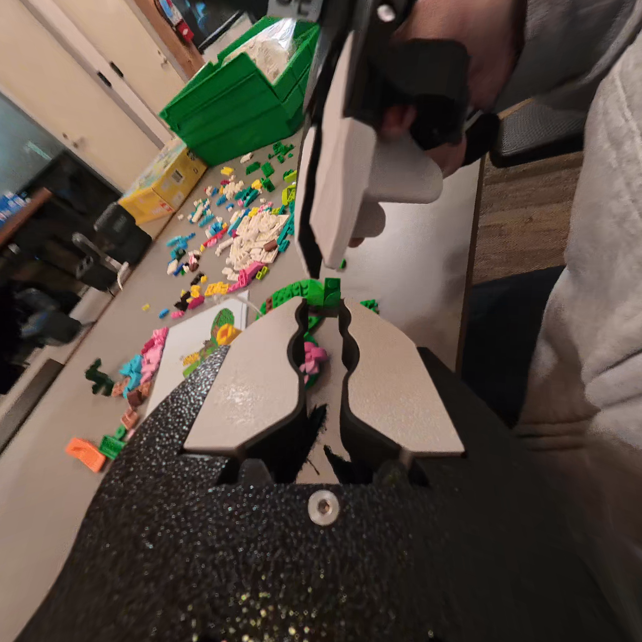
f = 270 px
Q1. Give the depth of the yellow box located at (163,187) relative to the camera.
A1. about 566 mm

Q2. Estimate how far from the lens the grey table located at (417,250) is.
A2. about 221 mm

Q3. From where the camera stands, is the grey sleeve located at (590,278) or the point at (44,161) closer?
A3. the grey sleeve located at (590,278)

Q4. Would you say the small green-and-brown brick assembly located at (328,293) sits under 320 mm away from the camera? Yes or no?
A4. yes

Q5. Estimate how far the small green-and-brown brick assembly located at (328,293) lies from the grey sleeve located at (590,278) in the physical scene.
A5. about 120 mm

